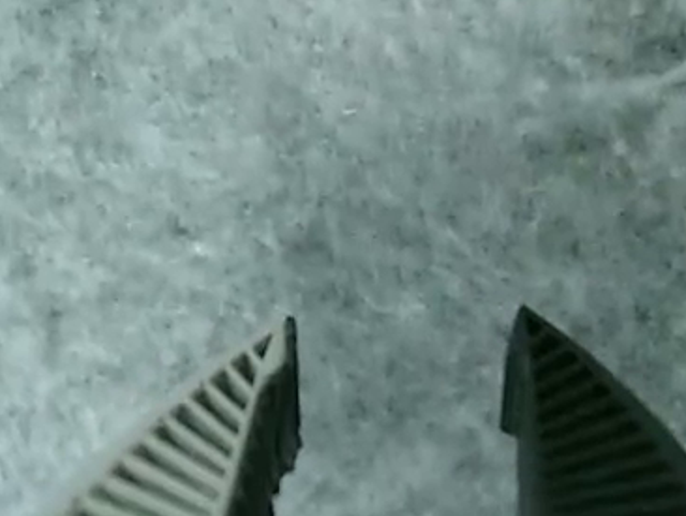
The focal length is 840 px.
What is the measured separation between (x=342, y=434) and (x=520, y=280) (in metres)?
0.04

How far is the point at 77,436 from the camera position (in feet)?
0.57

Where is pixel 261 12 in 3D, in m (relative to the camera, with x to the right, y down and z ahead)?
(-0.016, -0.048, 0.164)

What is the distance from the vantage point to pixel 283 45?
164mm

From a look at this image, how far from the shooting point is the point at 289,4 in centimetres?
16.4

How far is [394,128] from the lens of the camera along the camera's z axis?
6.32 inches

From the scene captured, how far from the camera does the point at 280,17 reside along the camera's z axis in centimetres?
16.4

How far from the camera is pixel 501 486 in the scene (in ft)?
0.52

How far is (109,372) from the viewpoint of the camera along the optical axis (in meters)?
0.17

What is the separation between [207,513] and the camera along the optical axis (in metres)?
0.09

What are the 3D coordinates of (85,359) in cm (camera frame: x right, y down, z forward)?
(-5.1, 2.0, 17.2)

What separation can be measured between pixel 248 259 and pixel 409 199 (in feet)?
0.11

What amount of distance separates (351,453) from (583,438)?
0.233 ft

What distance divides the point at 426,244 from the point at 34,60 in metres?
0.09

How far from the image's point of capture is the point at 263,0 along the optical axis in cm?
16.4

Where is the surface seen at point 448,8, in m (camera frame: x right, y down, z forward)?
(0.020, -0.047, 0.159)

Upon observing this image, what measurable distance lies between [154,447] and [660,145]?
0.343ft

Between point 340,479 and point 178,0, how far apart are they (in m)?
0.10
